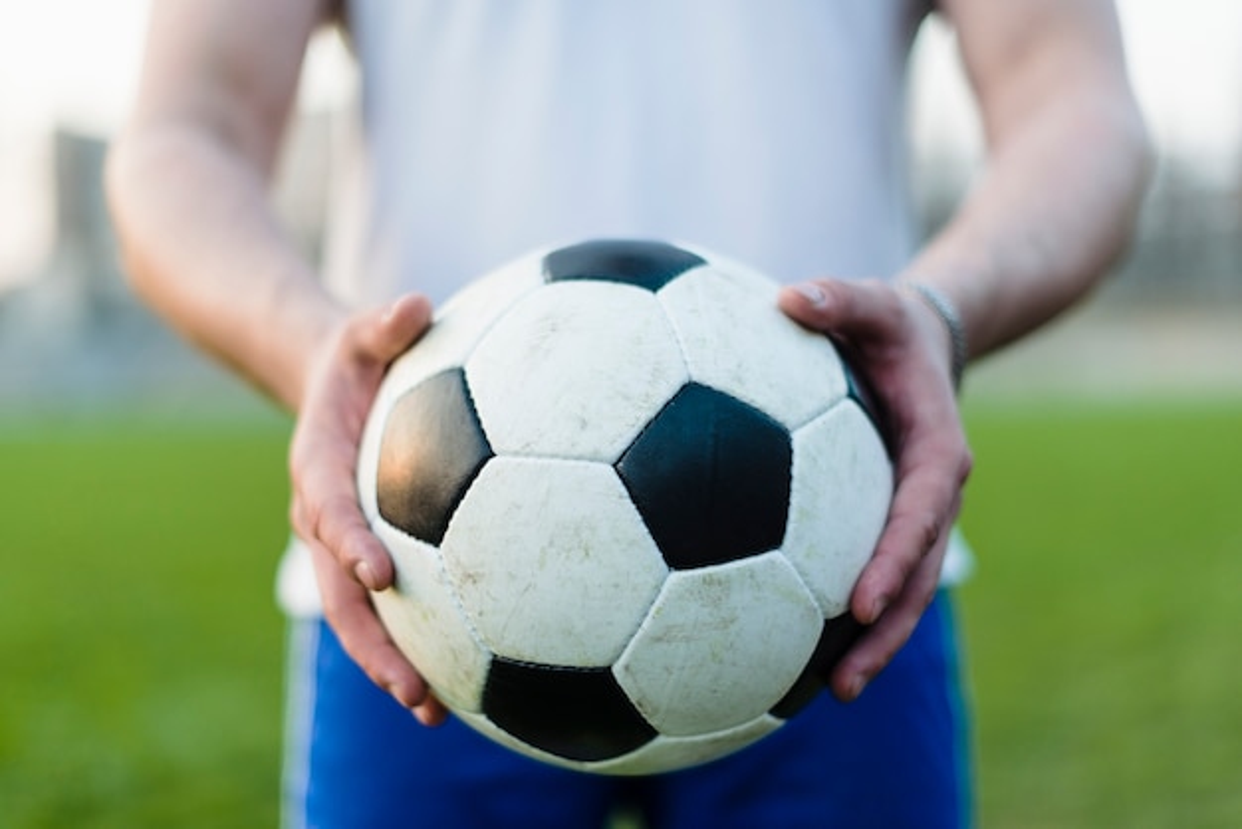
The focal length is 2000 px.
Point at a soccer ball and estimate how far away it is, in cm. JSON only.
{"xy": [621, 506], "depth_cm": 81.1}
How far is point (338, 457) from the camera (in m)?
0.848
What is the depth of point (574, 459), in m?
0.813
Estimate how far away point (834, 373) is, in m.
0.864
